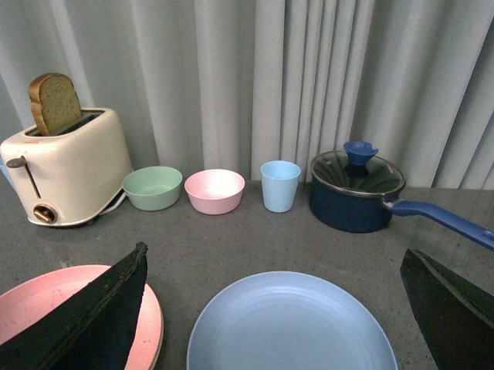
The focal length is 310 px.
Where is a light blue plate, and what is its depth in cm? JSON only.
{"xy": [289, 327], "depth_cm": 37.6}
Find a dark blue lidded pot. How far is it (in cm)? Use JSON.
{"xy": [357, 190], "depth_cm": 50.2}
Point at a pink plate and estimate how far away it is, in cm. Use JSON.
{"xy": [46, 301], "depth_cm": 39.1}
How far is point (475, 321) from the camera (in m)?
0.072
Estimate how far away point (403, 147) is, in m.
0.663
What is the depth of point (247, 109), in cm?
64.3
